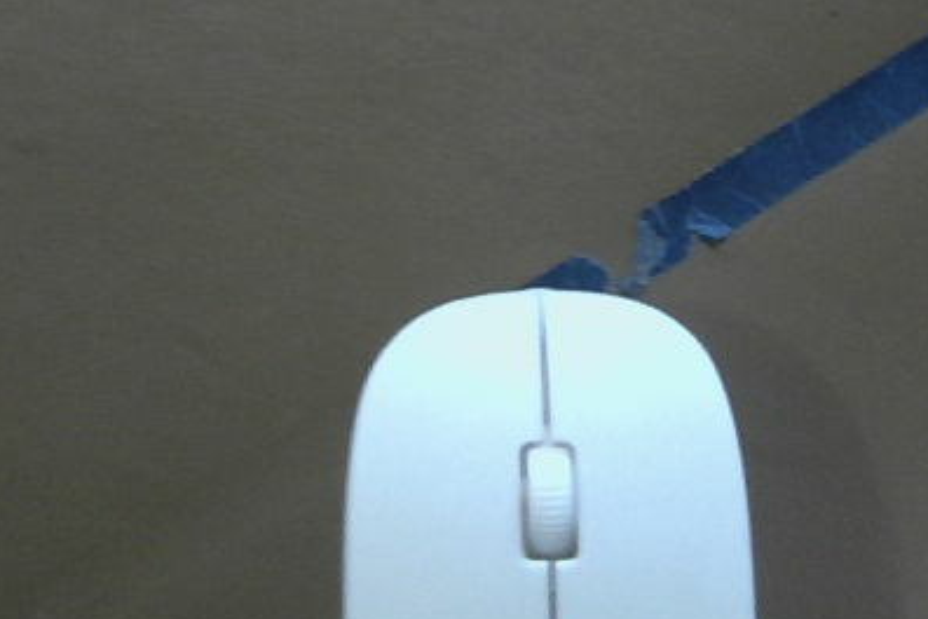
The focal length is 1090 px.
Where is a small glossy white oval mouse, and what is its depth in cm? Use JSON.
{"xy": [549, 531], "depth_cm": 14.6}
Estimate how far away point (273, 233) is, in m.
0.168
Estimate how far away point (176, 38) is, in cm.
16.6
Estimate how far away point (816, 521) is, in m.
0.174
